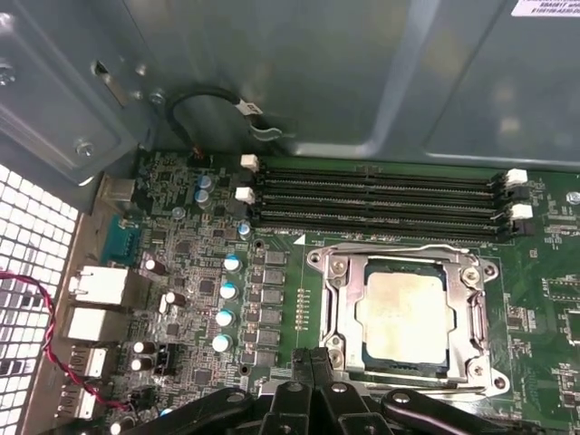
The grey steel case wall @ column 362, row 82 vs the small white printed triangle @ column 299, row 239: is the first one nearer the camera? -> Yes
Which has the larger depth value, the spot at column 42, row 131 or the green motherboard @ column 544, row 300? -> The green motherboard @ column 544, row 300
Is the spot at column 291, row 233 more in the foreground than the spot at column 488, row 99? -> No
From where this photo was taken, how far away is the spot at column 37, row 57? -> Roughly 11.3 cm
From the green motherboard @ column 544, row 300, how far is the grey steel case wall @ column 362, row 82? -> Roughly 14.7 cm
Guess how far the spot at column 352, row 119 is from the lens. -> Roughly 18.8 cm
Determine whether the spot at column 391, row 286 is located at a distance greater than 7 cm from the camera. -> Yes
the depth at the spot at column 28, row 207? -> Roughly 14.3 cm
